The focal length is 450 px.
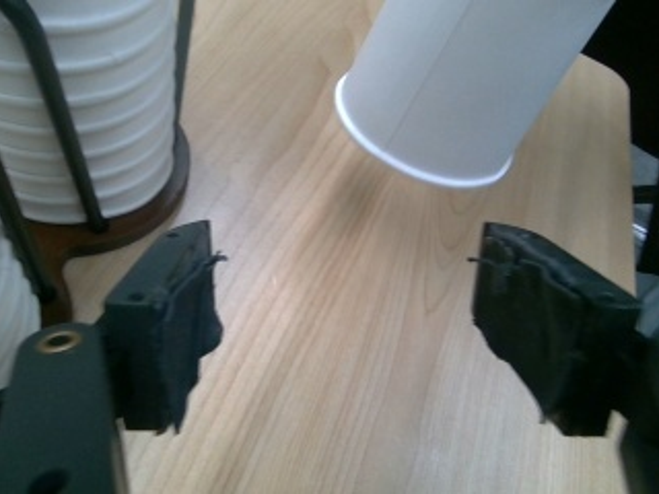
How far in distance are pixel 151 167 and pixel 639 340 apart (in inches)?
7.27

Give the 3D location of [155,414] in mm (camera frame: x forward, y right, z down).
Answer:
(72, -29, 28)

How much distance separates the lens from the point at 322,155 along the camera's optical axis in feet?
0.903

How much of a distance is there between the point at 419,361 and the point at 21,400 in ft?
0.631

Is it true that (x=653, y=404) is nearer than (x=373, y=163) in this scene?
Yes

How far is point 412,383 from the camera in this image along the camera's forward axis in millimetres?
216

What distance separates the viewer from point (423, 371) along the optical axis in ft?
0.727

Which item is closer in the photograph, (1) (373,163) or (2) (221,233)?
(2) (221,233)

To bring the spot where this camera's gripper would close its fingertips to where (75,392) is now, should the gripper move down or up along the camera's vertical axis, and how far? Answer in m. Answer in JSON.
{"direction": "down", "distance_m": 0.017}

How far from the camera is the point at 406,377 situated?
217 millimetres

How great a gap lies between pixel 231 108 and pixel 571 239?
236 millimetres

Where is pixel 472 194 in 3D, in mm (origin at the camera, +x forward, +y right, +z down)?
(298, 93, -34)

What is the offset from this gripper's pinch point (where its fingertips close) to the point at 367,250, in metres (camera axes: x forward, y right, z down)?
(0.137, 0.018, 0.000)

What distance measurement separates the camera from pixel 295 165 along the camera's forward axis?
26.5 cm

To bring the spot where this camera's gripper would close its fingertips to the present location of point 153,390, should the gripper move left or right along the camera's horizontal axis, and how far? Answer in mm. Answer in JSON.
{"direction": "left", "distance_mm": 31}

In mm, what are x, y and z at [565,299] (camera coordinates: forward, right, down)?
(76, 39, 9)

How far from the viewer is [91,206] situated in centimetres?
17.7

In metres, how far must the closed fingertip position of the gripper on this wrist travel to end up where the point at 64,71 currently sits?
0.100

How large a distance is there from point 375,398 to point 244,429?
0.203ft

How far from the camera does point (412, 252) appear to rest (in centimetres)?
25.8

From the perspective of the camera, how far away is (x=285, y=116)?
283 mm

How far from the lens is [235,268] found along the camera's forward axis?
0.716 ft

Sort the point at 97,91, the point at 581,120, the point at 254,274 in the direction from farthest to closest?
the point at 581,120
the point at 254,274
the point at 97,91

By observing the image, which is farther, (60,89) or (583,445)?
(583,445)

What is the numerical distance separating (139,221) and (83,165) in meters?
0.049

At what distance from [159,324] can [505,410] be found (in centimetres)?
20.4

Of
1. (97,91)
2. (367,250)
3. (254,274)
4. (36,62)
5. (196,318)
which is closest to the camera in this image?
(196,318)
